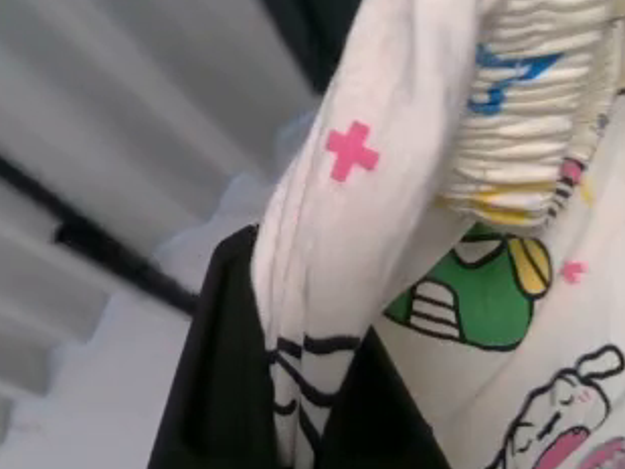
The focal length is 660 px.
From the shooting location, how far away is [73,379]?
5.043ft

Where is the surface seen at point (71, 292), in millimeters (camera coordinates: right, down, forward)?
(-576, 137, 1499)

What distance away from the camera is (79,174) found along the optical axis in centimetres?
134.6

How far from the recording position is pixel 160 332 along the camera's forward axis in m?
1.486

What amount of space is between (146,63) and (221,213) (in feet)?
1.492

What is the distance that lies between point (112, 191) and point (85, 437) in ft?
1.899

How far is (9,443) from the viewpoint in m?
1.534

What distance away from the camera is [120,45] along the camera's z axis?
1.192 meters

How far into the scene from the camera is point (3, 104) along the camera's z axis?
115.0 cm

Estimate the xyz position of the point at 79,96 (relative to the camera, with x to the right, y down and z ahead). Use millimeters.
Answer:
(-451, -270, 1228)

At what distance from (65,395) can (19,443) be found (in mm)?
179

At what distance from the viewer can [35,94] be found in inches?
45.96

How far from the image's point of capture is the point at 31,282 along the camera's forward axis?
1.407m

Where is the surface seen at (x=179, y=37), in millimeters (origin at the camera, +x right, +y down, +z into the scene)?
(-263, -385, 1270)

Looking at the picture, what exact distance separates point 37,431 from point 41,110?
2.654 ft

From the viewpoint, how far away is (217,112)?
1.398m

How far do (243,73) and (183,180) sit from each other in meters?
0.276

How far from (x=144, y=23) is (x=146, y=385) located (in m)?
0.778
